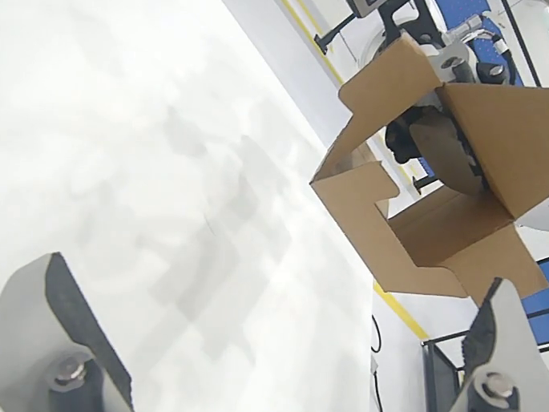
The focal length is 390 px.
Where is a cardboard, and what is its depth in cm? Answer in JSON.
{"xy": [534, 140], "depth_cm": 15.5}
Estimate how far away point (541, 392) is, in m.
0.085
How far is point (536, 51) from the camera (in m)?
5.147
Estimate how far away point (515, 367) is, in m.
0.089
